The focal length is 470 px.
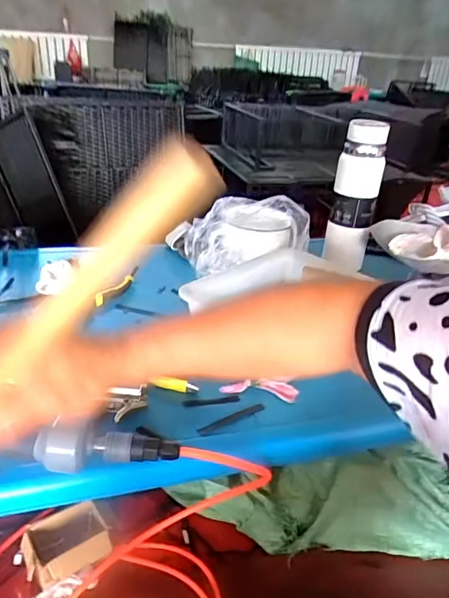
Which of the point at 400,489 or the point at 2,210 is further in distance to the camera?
the point at 2,210

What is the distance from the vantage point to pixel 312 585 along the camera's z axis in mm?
831

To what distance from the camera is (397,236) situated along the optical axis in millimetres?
804

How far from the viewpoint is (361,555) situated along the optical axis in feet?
2.962

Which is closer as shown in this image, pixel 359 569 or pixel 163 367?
pixel 163 367

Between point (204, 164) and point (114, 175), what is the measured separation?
414mm

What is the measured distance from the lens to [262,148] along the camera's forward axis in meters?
2.277

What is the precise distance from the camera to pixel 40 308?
760 mm

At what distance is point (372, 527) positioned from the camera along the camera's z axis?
0.913m

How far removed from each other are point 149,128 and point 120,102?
0.541 ft

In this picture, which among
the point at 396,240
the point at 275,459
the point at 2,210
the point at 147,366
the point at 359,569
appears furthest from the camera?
the point at 2,210

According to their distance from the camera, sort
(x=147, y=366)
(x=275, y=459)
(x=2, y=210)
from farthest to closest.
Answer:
1. (x=2, y=210)
2. (x=275, y=459)
3. (x=147, y=366)

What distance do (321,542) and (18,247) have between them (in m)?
0.831

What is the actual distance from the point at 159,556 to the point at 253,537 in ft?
0.611

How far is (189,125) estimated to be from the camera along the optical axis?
213.4 centimetres

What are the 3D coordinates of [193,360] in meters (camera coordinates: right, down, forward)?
(-0.022, 0.044, 0.336)

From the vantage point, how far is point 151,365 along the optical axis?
317 mm

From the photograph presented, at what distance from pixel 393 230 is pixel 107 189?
149.0 centimetres

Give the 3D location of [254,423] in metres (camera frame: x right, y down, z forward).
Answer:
(0.035, 0.145, 0.544)

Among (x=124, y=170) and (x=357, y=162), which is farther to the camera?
(x=124, y=170)

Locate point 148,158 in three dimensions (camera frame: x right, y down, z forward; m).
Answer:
(-0.352, -0.654, 2.170)

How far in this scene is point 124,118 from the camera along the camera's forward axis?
6.765 feet

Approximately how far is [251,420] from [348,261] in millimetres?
474
